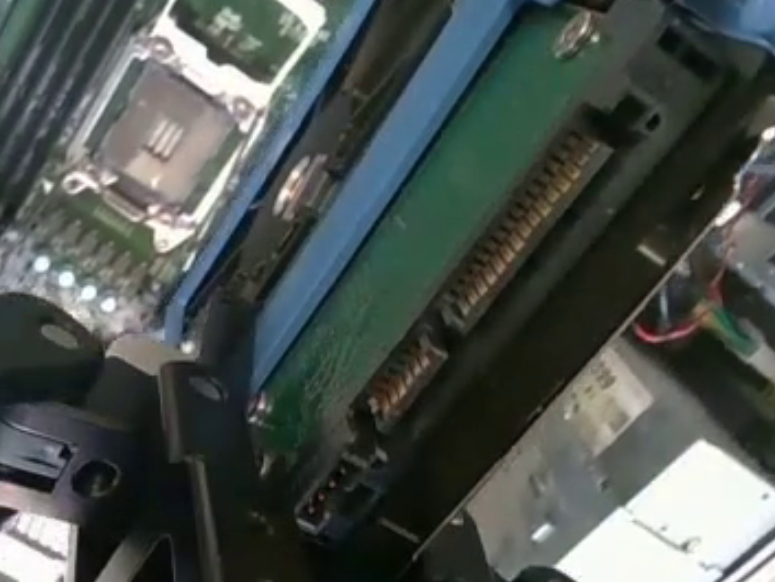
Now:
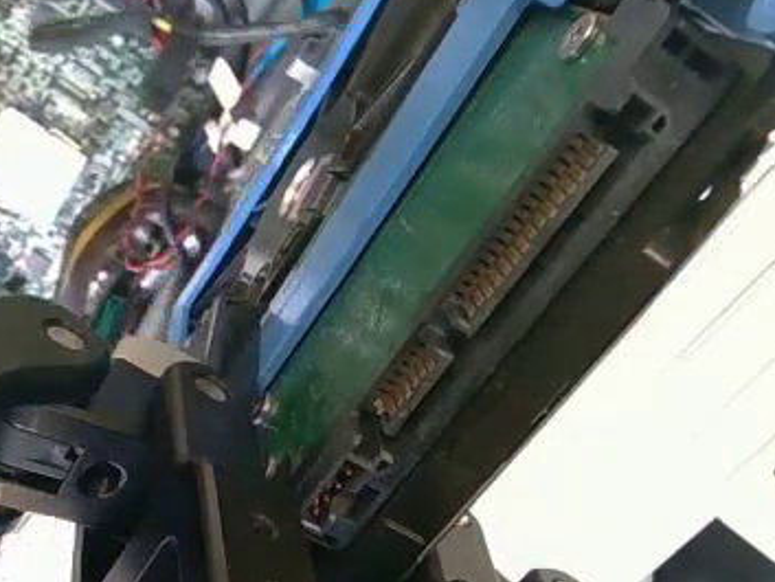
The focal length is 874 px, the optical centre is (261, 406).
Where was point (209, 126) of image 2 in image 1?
hidden
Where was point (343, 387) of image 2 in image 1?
moved
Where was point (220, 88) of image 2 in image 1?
hidden
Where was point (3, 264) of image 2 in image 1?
hidden
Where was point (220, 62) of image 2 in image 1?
hidden
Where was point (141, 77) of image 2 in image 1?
hidden
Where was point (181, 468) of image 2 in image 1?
on the gripper
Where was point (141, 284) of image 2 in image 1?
hidden
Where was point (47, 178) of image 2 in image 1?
hidden
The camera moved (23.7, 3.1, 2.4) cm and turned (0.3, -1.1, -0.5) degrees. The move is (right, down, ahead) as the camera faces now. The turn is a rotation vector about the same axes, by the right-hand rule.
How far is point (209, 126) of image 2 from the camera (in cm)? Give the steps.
In image 1: hidden, so can't triangulate
Depth ≈ 38.7 cm
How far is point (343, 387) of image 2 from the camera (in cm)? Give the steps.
In image 1: it moved, so can't triangulate
Depth ≈ 11.7 cm
